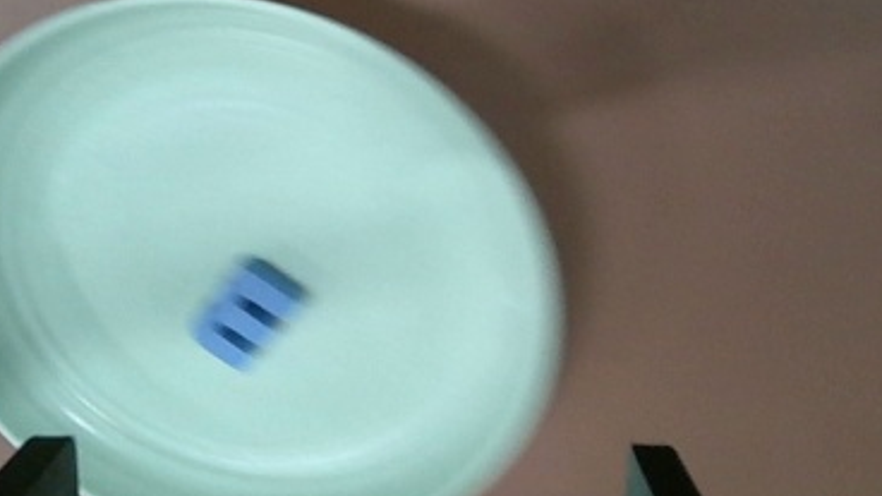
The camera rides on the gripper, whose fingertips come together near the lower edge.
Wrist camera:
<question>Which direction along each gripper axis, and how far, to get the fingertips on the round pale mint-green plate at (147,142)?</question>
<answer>Left by 2.8 inches; up by 2.0 inches; forward by 5.0 inches</answer>
